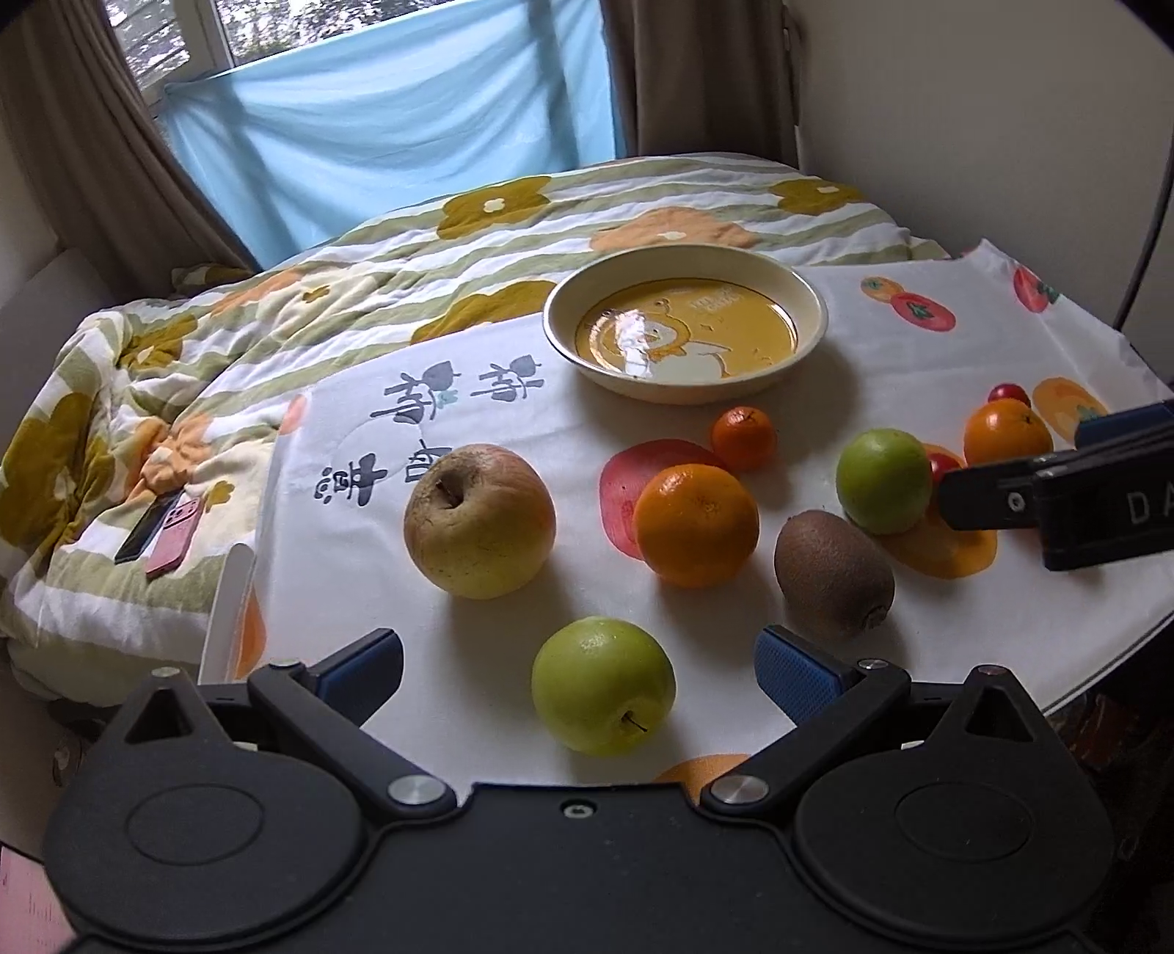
Which is longer, physically speaking: the yellowish apple at 479,522 or the mandarin?
A) the yellowish apple
B) the mandarin
Answer:
A
Taking the kiwi as the fixed target, in which direction, right or left, must the small green apple at 602,687 travel within the frame?
A) right
B) left
Answer:
A
What depth direction, closer to the camera or farther from it, takes the pink phone to the mandarin?
A) farther
B) closer
Answer:
B
Where is the small green apple at 602,687 relative to the pink phone in the image, left or right?
A) right
B) left
Answer:
A
Which way must the empty cream plate at 808,323 move to reach the yellowish apple at 479,522, left or right?
A) left
B) right
Answer:
A
